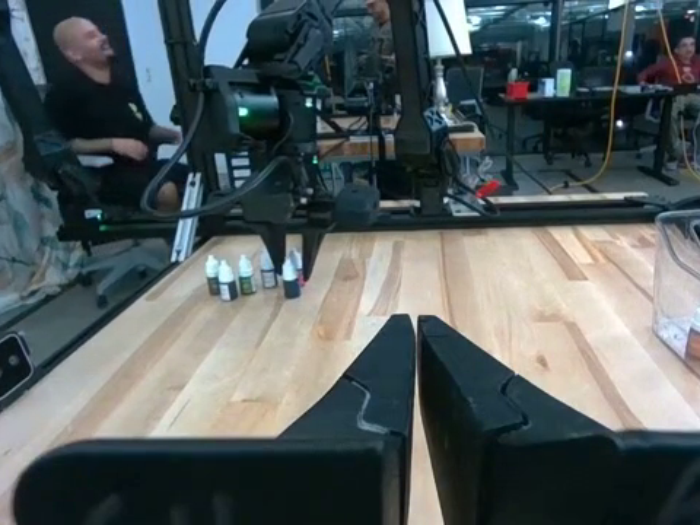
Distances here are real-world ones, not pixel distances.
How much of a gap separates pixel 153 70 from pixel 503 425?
136.59 inches

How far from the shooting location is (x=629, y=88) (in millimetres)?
3823

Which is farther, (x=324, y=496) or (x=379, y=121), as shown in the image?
(x=379, y=121)

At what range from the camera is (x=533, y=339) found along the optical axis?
435 mm

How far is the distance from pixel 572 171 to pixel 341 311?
4.447m

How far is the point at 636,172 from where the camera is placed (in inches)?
166.35

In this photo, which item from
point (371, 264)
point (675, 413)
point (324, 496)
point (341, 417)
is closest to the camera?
point (324, 496)

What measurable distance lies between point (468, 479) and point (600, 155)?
4.911m

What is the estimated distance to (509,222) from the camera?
2.425 ft

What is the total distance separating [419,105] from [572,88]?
392.2cm

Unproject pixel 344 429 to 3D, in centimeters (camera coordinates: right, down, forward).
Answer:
(-0.1, 2.1, 5.9)

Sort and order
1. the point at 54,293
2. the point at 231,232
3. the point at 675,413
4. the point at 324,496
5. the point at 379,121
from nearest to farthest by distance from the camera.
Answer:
the point at 324,496, the point at 675,413, the point at 231,232, the point at 379,121, the point at 54,293

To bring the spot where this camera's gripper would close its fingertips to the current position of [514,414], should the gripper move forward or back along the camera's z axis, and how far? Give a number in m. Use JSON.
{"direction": "back", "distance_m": 0.046}

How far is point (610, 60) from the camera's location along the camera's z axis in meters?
3.845

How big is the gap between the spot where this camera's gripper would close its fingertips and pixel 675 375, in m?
0.361

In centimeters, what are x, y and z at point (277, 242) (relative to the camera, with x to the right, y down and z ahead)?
(-8.0, -2.2, 53.7)

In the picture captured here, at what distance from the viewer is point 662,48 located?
12.214 feet

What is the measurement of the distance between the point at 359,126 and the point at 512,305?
60.06 inches

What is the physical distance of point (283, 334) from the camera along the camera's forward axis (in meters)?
0.482

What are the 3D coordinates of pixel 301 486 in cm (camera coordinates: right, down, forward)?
(-0.3, 1.6, 3.4)

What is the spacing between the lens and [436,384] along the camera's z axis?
0.277 ft

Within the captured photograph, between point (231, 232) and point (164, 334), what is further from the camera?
point (231, 232)

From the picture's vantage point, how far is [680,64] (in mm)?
3735

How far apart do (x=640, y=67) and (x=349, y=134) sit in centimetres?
335.0

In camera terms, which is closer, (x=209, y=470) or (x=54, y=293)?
(x=209, y=470)

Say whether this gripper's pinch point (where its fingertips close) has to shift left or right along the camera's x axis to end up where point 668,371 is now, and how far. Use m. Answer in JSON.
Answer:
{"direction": "right", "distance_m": 0.244}

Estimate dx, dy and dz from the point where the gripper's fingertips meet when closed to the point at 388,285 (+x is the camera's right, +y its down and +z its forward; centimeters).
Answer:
(3.1, 0.9, 46.7)
